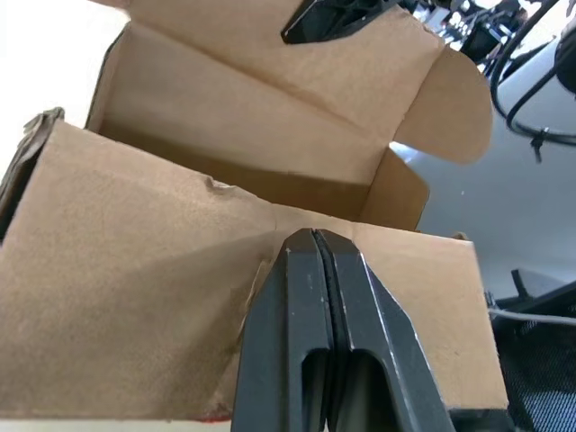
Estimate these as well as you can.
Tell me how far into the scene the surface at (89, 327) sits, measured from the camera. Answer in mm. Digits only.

74

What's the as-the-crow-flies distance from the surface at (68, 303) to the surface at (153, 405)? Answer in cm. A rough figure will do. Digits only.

3

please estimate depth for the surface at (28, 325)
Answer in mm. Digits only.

69

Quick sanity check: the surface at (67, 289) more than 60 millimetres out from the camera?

yes

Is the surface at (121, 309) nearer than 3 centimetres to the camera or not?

no

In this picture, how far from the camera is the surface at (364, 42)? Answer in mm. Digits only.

184

